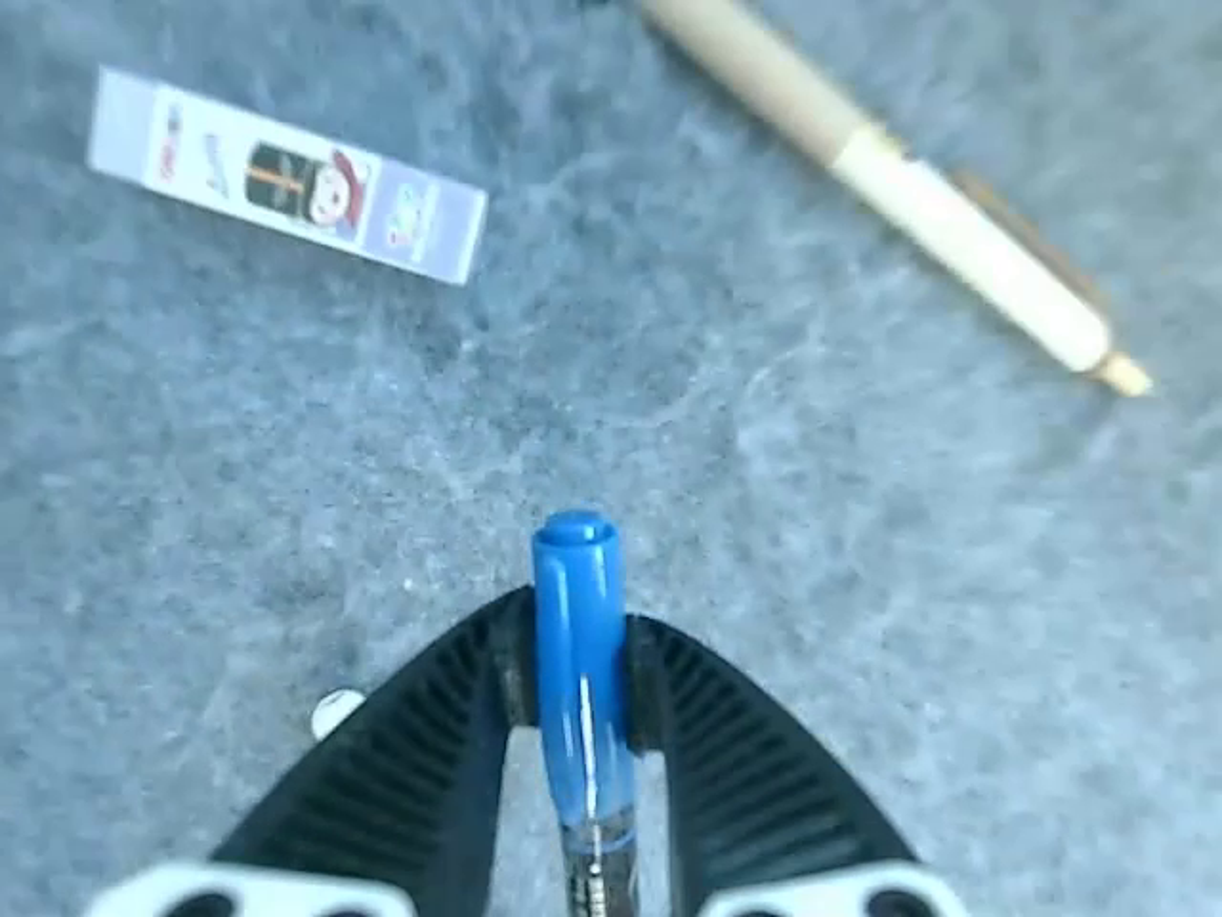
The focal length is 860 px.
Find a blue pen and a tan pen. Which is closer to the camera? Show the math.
Blue pen: at (579, 564), depth: about 11.6 cm
Tan pen: at (774, 81), depth: about 15.1 cm
Compare the depths: 11.6 < 15.1
Closer: blue pen
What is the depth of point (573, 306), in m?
0.162
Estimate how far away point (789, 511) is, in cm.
17.4
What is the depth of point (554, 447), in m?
0.166
